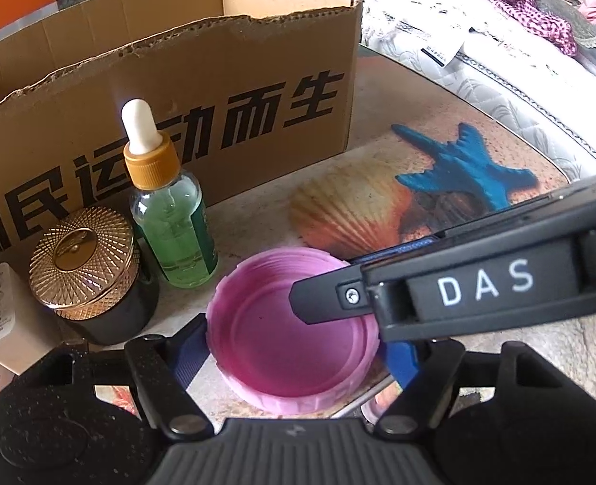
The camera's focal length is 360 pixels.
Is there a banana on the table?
No, there is no banana visible on the table.

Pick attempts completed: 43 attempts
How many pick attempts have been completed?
43 attempts.

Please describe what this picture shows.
A black gripper is positioned at a round pink plastic object on a table printed with seashells and a blue starfish, with a green dropper bottle, a gold-capped jar and a cardboard box nearby.

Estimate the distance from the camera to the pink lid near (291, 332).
142 millimetres

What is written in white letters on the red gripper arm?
The gripper arm is black rather than red, and the white letters on it read "DAS".

